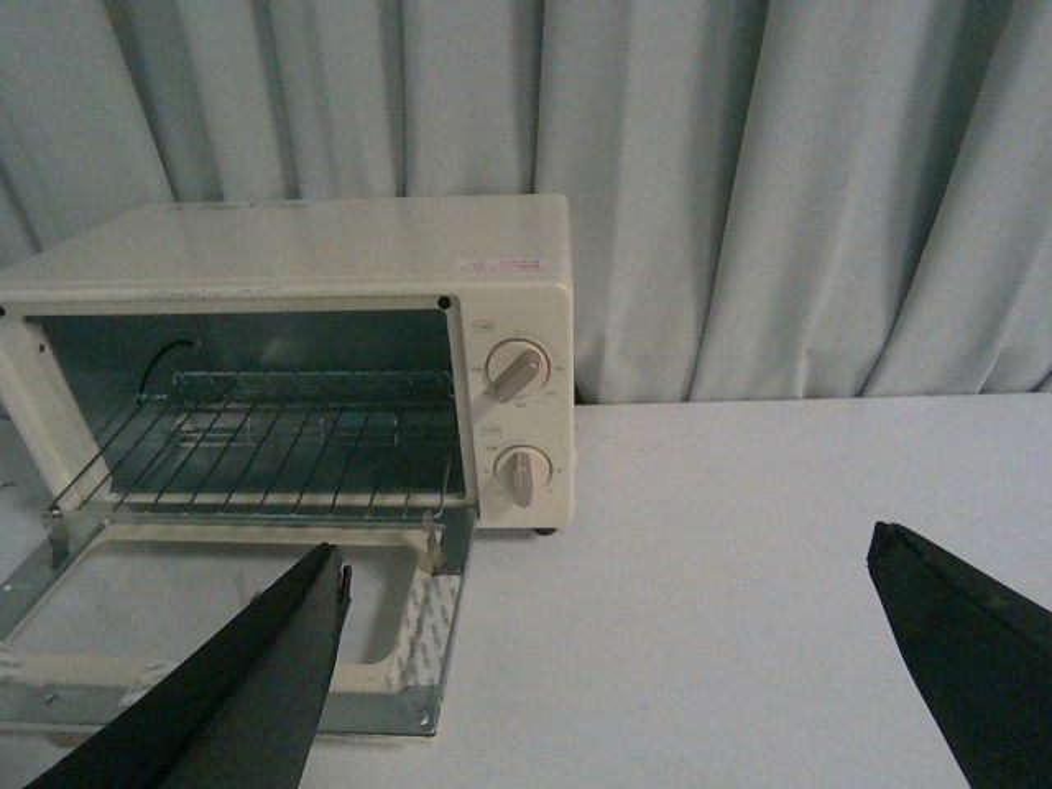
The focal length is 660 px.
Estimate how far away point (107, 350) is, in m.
0.47
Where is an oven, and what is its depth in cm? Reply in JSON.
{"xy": [242, 385], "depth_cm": 56.6}
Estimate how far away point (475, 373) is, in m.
0.39
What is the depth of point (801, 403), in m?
0.63
